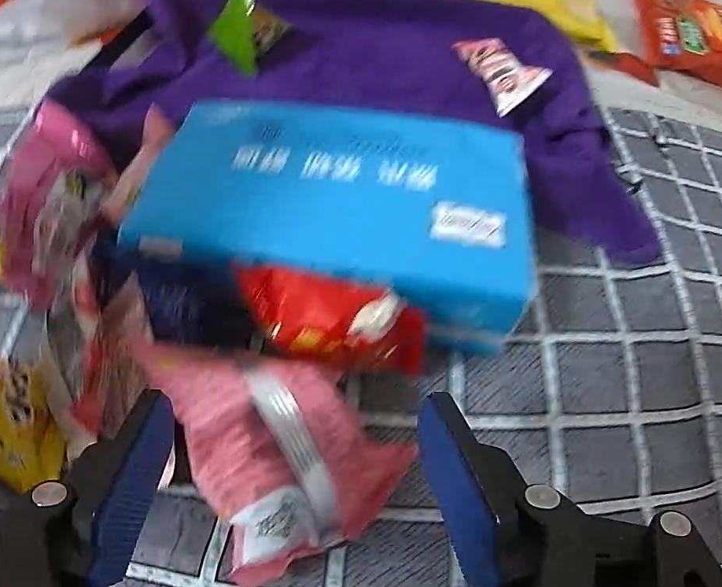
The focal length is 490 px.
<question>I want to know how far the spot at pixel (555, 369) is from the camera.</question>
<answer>20.1 cm</answer>
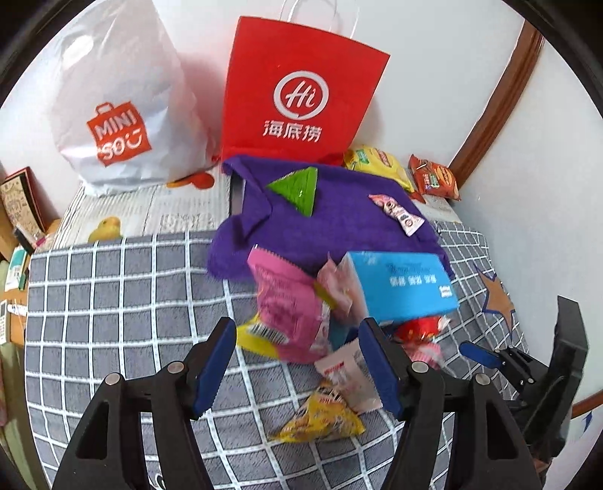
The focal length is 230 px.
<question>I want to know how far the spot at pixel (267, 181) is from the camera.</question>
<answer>36.7 cm</answer>
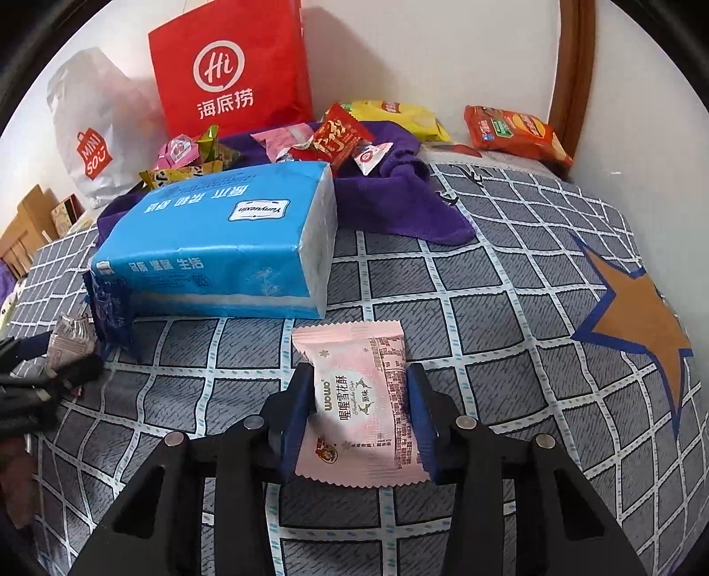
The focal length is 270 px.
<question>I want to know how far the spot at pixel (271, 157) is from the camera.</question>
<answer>23.3 cm</answer>
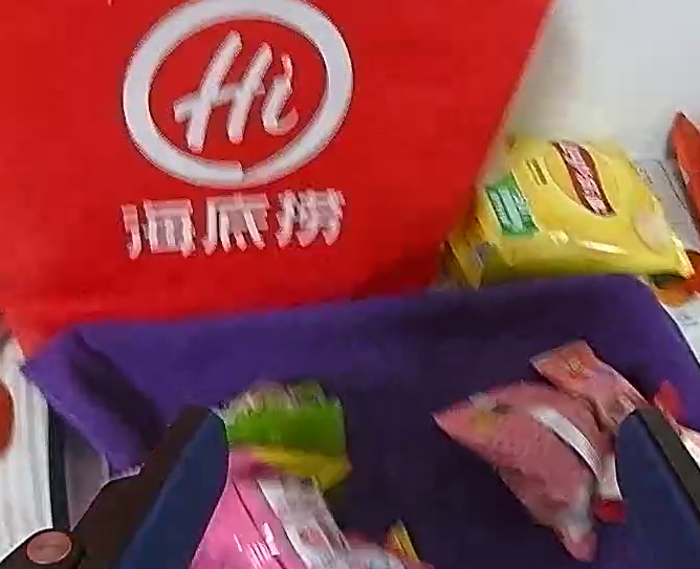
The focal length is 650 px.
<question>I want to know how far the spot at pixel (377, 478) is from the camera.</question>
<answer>29.7 cm</answer>
